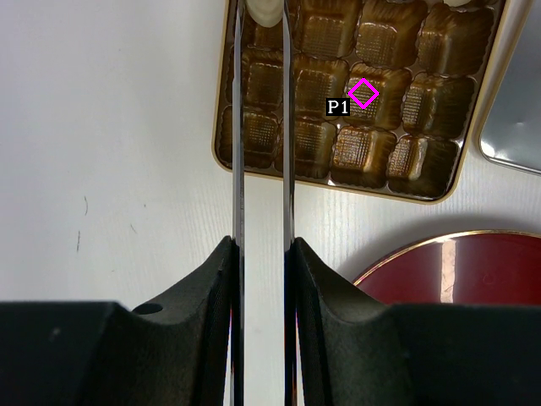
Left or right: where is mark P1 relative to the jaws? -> right
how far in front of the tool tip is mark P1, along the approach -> 16.0 cm
